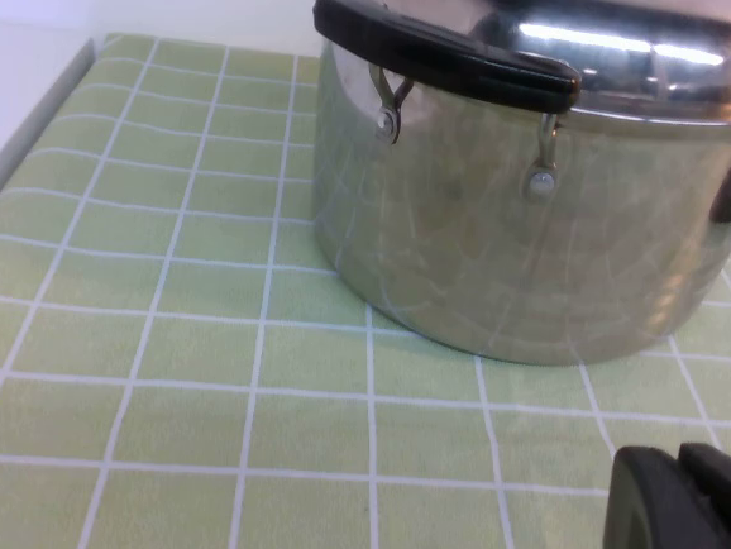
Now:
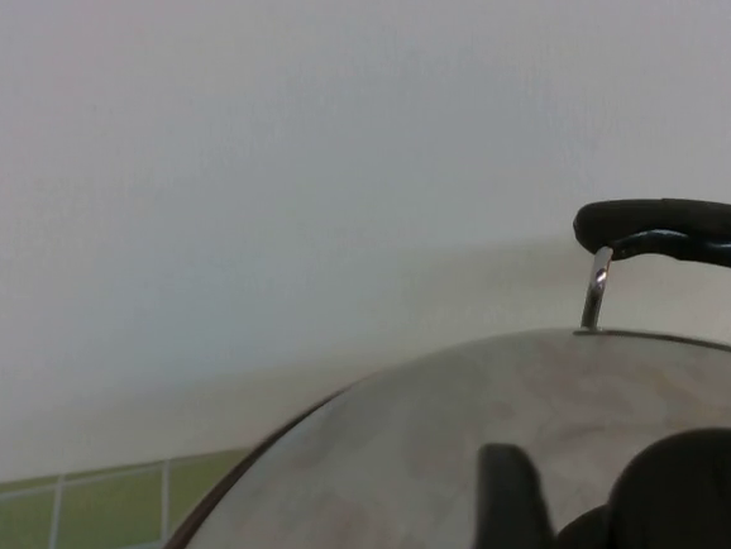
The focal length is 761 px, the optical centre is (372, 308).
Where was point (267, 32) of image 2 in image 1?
out of view
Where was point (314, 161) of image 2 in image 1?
out of view
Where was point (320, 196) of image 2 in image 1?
out of view
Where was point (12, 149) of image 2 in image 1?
out of view
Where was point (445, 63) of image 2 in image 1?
out of view
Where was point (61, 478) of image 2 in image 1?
[216, 45]
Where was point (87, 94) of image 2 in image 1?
out of view
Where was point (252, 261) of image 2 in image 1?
out of view
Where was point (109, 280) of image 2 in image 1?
out of view
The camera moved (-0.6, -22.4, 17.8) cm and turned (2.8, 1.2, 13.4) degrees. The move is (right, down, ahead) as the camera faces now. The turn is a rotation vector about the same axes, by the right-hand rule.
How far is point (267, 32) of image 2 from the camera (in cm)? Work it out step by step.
Match in image 1: out of view, so can't triangulate
Depth by eye ≈ 26.7 cm
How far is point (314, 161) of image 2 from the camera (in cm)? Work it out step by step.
Match in image 1: out of view, so can't triangulate
Depth by eye ≈ 30.6 cm
